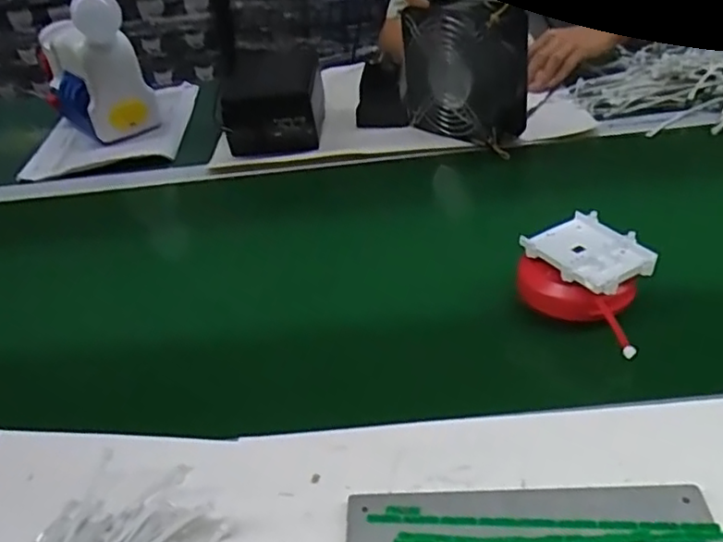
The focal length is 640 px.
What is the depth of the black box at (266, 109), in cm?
84.3
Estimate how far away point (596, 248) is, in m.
0.48
